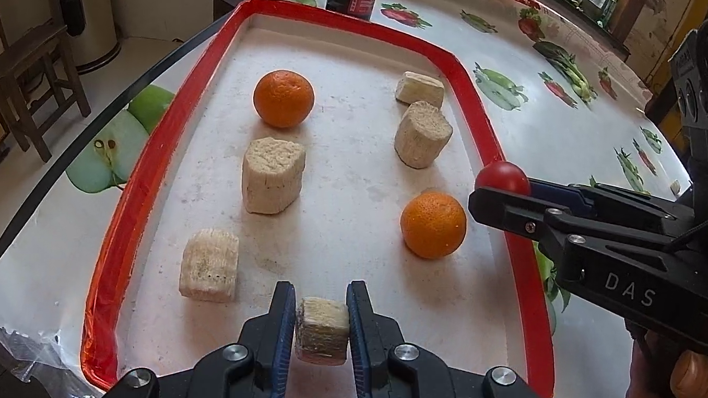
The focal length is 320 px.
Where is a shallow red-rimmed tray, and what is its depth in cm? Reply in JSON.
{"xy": [119, 253], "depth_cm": 11.4}
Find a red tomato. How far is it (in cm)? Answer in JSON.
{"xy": [502, 175], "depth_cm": 15.1}
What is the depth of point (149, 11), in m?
1.443
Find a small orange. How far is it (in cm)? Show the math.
Position in the image: (284, 97)
Opposite edges: (253, 99), (314, 99)
Apparent size = 314 - 253 = 61 px
Physical size: about 3.6 cm
Depth = focal length * physical size / apparent size = 320 * 3.6 / 61 = 18.9 cm
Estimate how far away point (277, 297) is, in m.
0.112
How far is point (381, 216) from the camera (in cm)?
17.6
